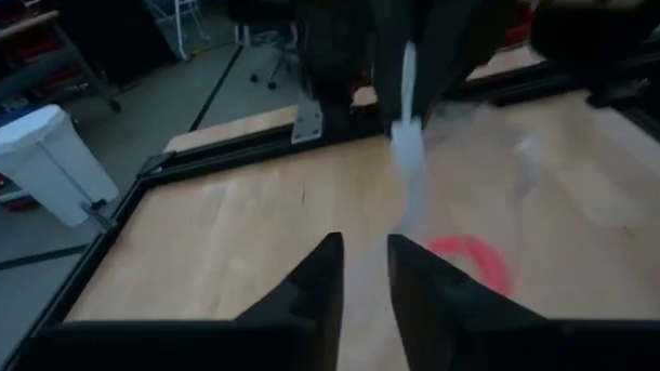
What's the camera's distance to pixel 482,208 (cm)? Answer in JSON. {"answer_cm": 37.9}
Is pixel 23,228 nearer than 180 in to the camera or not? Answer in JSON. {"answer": true}
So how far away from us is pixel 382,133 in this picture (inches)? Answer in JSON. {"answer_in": 21.5}
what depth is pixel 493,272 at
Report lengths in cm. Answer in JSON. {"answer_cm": 31.8}
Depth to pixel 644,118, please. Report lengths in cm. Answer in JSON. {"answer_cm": 41.4}
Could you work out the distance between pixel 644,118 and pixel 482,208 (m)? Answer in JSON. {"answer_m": 0.241}
